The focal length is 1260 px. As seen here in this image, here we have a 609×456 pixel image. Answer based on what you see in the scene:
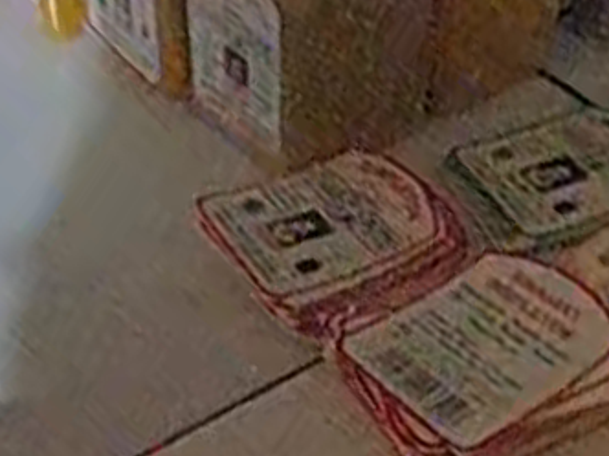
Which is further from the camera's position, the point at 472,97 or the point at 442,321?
the point at 472,97

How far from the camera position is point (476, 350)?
0.35 meters

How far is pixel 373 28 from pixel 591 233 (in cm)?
10.5

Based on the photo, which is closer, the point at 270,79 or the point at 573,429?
the point at 573,429

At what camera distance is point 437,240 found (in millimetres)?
403

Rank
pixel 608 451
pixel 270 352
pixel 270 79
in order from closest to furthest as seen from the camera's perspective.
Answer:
pixel 608 451 < pixel 270 352 < pixel 270 79

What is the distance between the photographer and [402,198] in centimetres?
41.5

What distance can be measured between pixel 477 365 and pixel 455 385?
0.01 m

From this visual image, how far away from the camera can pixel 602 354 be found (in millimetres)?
346

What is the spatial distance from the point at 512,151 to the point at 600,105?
4.9cm

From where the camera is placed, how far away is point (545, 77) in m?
0.47

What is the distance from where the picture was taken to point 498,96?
46.0 centimetres

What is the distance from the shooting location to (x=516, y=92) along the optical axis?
463mm

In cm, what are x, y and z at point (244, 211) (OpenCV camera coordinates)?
(-1.9, -0.5, 40.8)

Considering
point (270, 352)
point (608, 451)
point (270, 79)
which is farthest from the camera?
point (270, 79)

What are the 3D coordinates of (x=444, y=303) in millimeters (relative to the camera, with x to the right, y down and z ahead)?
(41, 22, 369)

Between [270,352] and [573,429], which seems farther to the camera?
[270,352]

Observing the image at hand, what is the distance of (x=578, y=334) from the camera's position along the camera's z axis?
1.156ft

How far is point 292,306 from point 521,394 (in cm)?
7.6

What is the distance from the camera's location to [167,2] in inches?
17.22

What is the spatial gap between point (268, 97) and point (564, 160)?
4.20 inches

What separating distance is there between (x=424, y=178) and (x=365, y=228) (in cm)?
3.3

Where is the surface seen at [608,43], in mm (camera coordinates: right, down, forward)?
(116, -71, 480)
